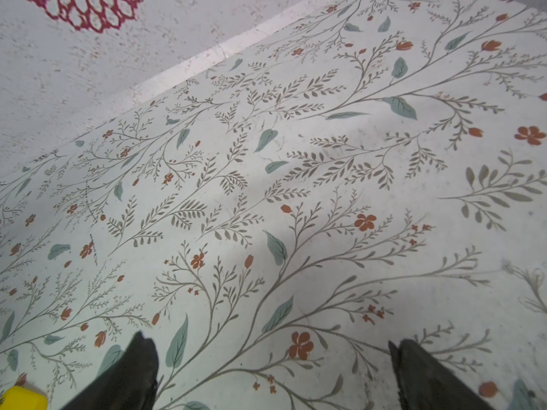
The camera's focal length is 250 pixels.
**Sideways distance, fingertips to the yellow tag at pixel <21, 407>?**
Left 7.7 in.

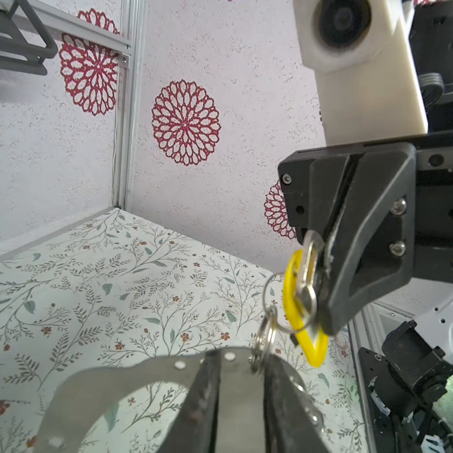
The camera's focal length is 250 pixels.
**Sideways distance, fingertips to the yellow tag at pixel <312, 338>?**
Right 1.0 in.

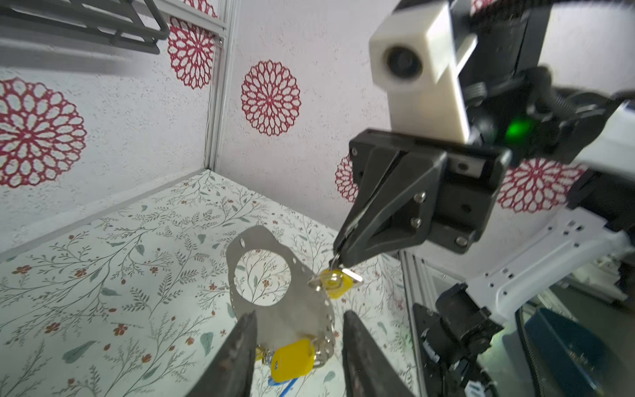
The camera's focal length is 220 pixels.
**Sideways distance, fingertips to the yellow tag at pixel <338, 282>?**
Right 1.1 in.

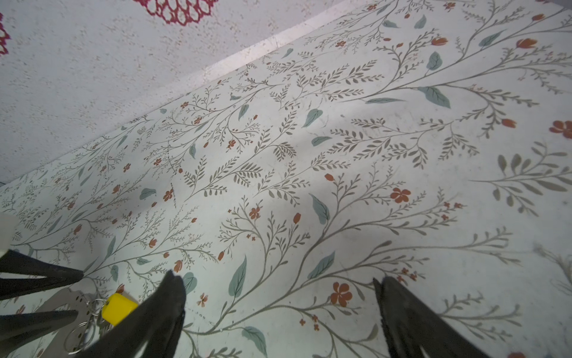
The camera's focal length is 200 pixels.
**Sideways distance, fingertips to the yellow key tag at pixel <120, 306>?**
Left 6.6 in.

